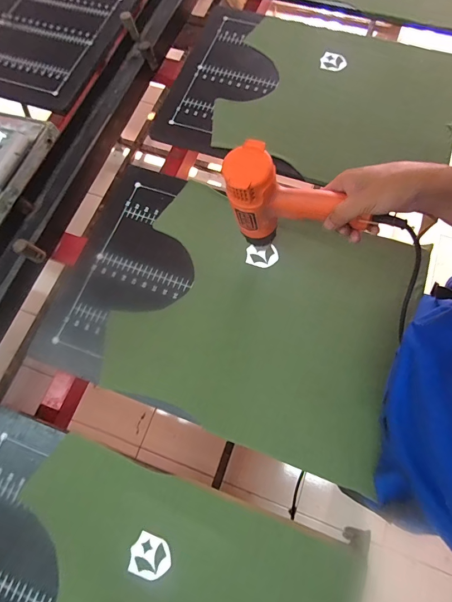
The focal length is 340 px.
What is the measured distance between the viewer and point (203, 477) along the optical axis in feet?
4.147

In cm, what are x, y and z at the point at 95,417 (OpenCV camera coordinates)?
(-46.0, 40.8, 130.9)

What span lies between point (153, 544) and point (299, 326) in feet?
1.215

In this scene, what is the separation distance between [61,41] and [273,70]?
1.633ft

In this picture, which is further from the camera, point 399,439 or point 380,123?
point 380,123

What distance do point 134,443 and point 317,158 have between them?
1143mm

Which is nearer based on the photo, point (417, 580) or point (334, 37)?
point (334, 37)

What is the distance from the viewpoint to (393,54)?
65.4 centimetres

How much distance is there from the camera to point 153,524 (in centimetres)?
51.8

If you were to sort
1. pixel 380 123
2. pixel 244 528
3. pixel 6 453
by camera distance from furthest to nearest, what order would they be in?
pixel 380 123
pixel 6 453
pixel 244 528

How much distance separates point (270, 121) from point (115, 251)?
405 millimetres

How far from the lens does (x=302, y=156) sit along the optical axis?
0.653m

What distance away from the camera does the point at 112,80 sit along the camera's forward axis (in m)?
0.721

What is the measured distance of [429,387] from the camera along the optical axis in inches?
14.24

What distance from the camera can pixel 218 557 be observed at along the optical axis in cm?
51.1

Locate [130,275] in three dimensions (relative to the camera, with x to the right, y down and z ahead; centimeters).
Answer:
(-16.5, -4.9, 61.5)

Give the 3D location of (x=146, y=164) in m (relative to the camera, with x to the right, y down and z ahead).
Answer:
(-0.362, -0.642, 1.561)

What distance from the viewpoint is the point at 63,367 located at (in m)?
0.596

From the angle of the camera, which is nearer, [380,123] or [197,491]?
[197,491]

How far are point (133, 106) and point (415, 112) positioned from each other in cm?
59.9

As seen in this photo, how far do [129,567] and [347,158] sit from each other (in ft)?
2.479

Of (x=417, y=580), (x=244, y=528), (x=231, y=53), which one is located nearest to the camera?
(x=244, y=528)

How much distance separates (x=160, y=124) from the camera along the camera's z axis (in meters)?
0.685
